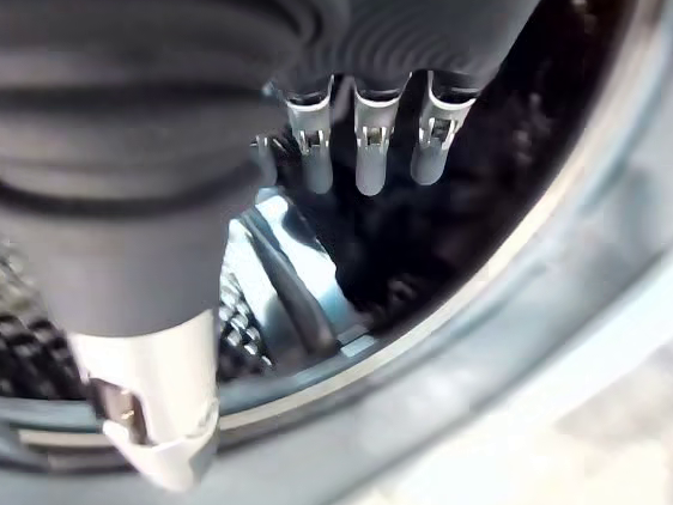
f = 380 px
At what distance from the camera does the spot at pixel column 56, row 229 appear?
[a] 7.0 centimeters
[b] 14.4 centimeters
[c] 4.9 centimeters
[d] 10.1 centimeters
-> c
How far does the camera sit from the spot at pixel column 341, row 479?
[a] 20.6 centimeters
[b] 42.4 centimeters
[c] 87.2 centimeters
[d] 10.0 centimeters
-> a
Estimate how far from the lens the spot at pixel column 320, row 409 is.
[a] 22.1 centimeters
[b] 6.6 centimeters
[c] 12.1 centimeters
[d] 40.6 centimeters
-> a
